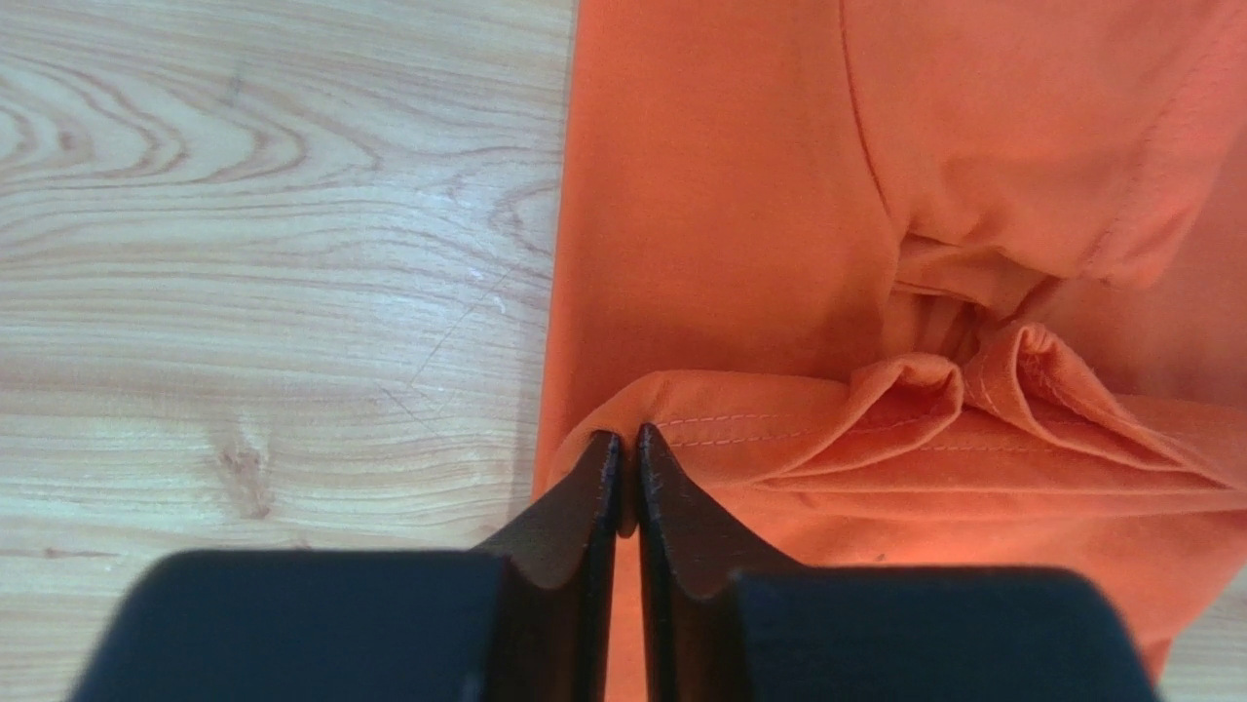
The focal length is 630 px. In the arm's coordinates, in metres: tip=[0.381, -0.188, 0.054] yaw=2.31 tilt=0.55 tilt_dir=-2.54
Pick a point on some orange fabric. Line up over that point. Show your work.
Orange fabric: at (854, 169)
Going straight down, the gripper lands at: (620, 388)
Error right in the picture ≈ 0.059 m
Error up in the picture ≈ 0.061 m
Picture right, in the arm's axes = (cos(yaw), sin(yaw)) = (cos(2.31), sin(2.31)) = (-0.674, 0.739)
Picture up, in the arm's axes = (-sin(yaw), cos(yaw)) = (-0.739, -0.674)
Move = error right × picture right + error up × picture up = 0.059 × (-0.674, 0.739) + 0.061 × (-0.739, -0.674) = (-0.085, 0.002) m
New position = tip + move = (0.381, -0.188) + (-0.085, 0.002) = (0.296, -0.186) m
Length of the move = √((-0.085)² + 0.002²) = 0.085 m
Lined up already (within 0.02 m)? 0.085 ≥ 0.02, so no
